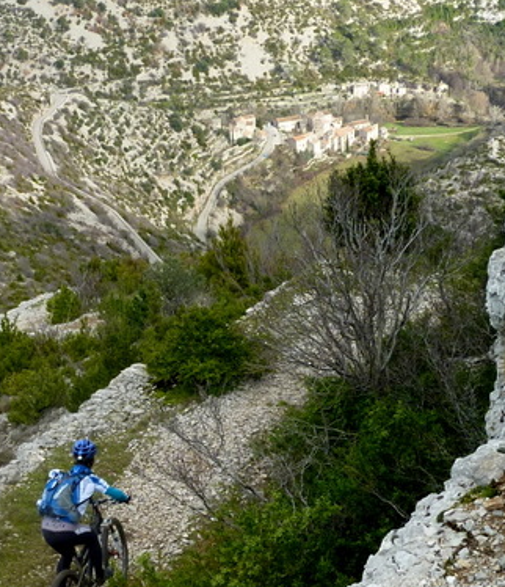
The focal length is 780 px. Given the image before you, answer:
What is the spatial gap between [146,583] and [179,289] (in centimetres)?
1376

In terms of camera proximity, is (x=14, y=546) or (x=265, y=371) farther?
(x=265, y=371)

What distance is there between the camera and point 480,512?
524 centimetres

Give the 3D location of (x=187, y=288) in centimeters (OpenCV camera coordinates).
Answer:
(-185, -14, 2185)

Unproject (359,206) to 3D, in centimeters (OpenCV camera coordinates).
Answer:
(218, -178, 1646)

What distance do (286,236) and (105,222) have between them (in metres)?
23.8

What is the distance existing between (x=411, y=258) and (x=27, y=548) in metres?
6.81

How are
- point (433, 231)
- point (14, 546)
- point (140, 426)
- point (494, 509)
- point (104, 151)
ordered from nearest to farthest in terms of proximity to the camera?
point (494, 509)
point (14, 546)
point (140, 426)
point (433, 231)
point (104, 151)

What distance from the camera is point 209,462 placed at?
11832 mm

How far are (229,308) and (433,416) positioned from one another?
803 centimetres

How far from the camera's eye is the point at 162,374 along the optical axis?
14.8 metres

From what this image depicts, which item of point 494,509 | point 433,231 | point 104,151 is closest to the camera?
point 494,509

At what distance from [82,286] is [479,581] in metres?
24.7

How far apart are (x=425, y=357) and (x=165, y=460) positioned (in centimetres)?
434

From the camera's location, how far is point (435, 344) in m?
11.8

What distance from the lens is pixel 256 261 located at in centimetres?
2593

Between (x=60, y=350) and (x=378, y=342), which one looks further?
(x=60, y=350)

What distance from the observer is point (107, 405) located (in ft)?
47.3

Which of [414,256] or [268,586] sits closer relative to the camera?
[268,586]

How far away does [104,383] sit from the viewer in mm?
15973

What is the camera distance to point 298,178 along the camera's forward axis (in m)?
73.0

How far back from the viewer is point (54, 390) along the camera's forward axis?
16.0 metres

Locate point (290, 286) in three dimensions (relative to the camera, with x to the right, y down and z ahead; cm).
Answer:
(74, -13, 1574)
